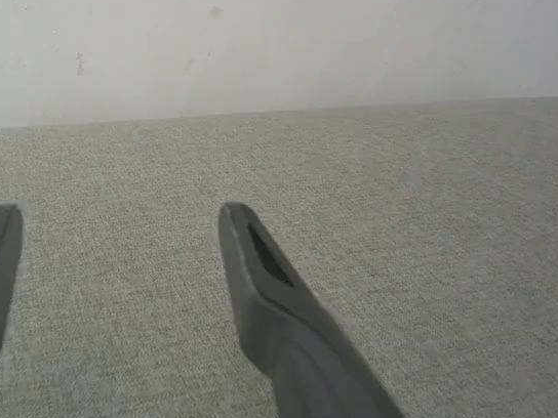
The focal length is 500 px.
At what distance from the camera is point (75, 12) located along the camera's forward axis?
0.38 m

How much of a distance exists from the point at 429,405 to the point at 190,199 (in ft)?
0.43

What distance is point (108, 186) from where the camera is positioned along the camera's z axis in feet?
0.82

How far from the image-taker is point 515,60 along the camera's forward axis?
69.0cm

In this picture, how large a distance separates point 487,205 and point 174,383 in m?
0.21

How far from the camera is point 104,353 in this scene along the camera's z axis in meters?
0.17

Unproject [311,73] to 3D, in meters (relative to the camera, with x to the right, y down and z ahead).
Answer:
(0.033, -0.142, 0.546)

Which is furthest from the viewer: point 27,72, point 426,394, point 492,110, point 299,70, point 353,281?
point 299,70

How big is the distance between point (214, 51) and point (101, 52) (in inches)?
4.36

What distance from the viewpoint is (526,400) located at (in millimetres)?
201

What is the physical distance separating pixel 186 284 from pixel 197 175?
0.285 feet

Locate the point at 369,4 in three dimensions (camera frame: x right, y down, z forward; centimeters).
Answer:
(9.0, -20.5, 52.8)

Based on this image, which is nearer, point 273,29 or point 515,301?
point 515,301

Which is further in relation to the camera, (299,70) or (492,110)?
(299,70)

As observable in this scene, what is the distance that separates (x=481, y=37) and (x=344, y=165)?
40.6cm

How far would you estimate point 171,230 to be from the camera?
230mm

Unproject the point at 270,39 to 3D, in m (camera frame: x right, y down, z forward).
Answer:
(-0.007, -0.164, 0.494)

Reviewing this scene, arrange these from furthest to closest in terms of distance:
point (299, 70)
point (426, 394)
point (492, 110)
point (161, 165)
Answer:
point (299, 70)
point (492, 110)
point (161, 165)
point (426, 394)

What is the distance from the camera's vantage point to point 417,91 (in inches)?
25.18

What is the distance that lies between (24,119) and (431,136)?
329 mm

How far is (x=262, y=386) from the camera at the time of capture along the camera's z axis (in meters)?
0.17

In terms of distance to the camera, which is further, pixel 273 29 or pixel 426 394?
pixel 273 29

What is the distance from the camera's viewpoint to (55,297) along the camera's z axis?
181 mm
